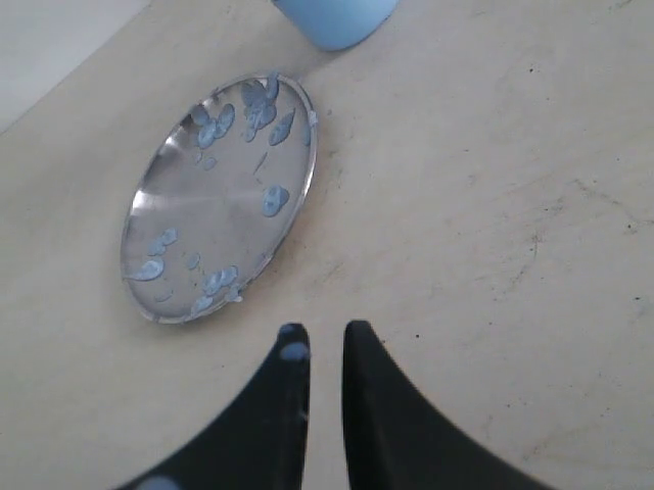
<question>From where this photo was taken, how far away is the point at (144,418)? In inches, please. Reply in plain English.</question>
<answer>The point at (144,418) has a depth from the camera of 13.4 inches.</answer>
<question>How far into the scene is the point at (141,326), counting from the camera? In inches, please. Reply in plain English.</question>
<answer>The estimated depth of the point at (141,326) from the camera is 15.3 inches.</answer>
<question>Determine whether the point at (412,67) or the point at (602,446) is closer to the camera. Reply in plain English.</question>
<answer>Of the point at (602,446) and the point at (412,67), the one nearer the lens is the point at (602,446).</answer>
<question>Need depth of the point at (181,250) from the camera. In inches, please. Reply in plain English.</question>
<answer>The camera is separated from the point at (181,250) by 15.4 inches.</answer>
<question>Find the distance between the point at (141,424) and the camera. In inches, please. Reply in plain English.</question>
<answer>The estimated depth of the point at (141,424) from the camera is 13.4 inches.</answer>
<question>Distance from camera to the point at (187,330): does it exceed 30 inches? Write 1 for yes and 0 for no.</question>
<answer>0</answer>
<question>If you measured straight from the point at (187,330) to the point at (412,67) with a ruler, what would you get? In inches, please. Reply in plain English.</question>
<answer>The Euclidean distance from the point at (187,330) to the point at (412,67) measures 9.2 inches.</answer>
